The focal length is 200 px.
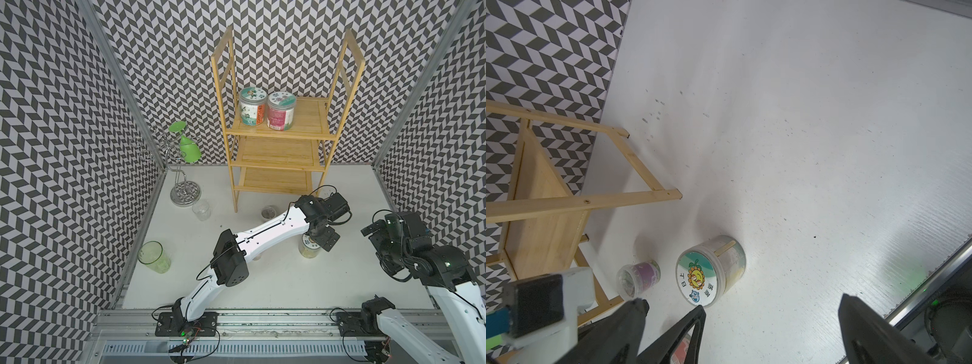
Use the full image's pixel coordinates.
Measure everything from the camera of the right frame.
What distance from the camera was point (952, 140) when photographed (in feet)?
0.731

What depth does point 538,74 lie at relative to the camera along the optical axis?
422 millimetres

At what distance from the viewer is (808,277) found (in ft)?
0.957

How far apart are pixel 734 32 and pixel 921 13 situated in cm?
23.1

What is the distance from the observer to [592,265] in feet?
1.762

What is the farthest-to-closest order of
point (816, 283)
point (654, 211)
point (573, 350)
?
1. point (654, 211)
2. point (816, 283)
3. point (573, 350)

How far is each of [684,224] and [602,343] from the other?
1.089 ft

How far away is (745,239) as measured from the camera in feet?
1.099

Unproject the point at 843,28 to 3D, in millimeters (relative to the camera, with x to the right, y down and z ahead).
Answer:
(144, -181, 267)

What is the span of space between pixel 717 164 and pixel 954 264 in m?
0.320

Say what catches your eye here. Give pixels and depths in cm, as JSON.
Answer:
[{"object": "jar", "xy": [706, 275], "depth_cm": 27.3}]

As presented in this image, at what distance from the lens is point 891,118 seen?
246mm

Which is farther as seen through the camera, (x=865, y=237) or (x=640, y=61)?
(x=640, y=61)

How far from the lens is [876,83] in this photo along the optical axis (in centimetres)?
25.2

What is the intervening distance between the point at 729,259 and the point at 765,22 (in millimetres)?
333

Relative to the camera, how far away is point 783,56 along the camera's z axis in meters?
0.300

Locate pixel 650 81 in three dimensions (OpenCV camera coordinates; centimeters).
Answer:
(-16.2, -19.1, 42.3)

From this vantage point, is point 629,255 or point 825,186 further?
point 629,255
